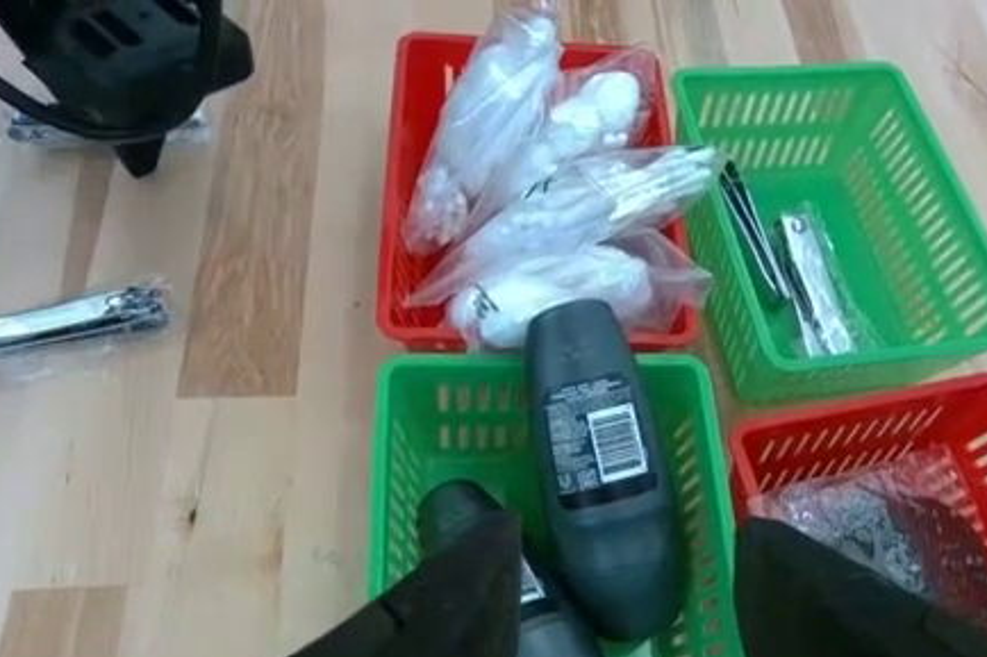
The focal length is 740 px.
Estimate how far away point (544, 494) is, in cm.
24.1
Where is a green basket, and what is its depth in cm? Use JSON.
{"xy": [453, 396], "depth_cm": 26.0}
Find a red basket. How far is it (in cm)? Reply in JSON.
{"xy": [433, 53], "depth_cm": 31.8}
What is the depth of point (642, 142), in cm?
30.0
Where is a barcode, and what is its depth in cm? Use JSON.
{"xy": [619, 455], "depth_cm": 23.0}
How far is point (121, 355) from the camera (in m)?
0.30
